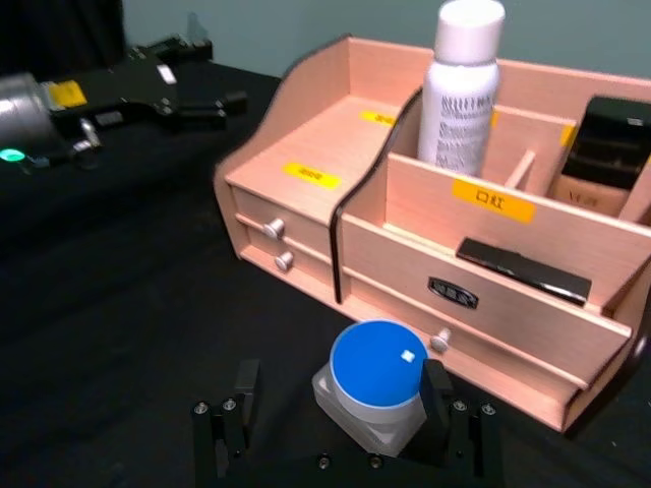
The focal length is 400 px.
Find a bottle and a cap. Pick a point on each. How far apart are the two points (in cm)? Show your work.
Bottle: pixel (462, 80), depth ≈ 22.6 cm
Cap: pixel (469, 31), depth ≈ 21.1 cm
Offset in the image plane ≈ 2.1 cm
Depth offset = 22.6 − 21.1 = 1.5 cm
Total distance = √(offset in the image plane² + depth offset²) = √(2.1² + 1.5²) = 2.6 cm
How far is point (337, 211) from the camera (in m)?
0.25
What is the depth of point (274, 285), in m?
0.33
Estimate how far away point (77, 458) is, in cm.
24.5
